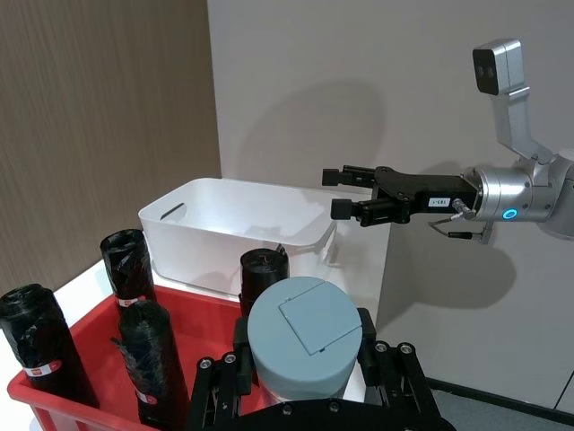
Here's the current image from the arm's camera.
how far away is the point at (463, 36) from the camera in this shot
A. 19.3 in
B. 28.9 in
B. 28.9 in

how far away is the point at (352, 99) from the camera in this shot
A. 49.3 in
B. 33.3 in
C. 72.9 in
B. 33.3 in

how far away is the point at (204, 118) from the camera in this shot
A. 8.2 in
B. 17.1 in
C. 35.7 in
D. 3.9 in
C. 35.7 in

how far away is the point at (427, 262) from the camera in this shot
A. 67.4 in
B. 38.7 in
B. 38.7 in

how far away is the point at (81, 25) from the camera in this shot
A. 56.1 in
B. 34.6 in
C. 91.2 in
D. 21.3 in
D. 21.3 in

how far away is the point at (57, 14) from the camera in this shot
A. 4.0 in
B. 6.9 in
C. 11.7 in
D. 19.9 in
D. 19.9 in

